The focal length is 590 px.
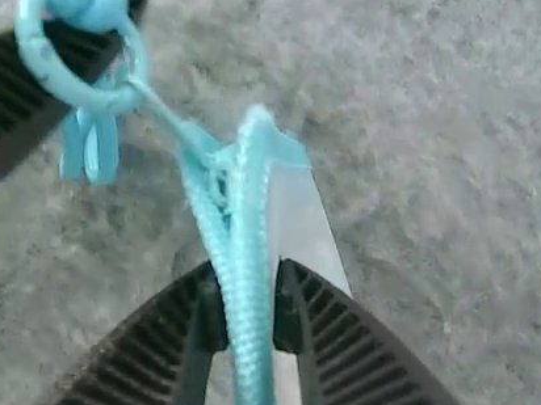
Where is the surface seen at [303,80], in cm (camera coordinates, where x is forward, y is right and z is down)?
(22.7, 1.3, -4.7)

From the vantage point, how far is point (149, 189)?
0.710ft

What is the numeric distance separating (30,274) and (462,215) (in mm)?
160

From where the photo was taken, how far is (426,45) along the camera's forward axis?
235 mm

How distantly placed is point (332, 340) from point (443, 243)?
0.14m

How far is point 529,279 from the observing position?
0.23 m

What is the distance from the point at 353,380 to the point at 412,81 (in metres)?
0.16

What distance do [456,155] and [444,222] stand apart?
0.03 m

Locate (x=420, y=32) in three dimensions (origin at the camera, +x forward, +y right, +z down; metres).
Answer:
(0.235, 0.061, -0.069)

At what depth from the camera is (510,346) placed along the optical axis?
8.91 inches

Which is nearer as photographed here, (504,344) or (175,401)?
(175,401)

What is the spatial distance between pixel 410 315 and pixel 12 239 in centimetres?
14.5

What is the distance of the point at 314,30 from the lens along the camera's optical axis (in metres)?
0.23

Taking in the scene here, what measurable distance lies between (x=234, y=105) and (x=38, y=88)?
126mm

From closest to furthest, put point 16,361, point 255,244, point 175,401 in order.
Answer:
1. point 175,401
2. point 255,244
3. point 16,361

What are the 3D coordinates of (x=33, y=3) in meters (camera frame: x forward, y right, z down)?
(0.094, -0.037, -0.031)

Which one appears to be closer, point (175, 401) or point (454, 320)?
point (175, 401)

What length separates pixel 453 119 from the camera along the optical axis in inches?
9.17

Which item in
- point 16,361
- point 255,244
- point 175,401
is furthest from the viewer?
point 16,361

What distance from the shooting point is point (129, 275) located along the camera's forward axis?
21.3 cm

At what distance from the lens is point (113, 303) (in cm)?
21.1

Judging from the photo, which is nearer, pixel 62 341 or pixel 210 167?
pixel 210 167

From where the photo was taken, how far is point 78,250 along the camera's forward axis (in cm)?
21.2
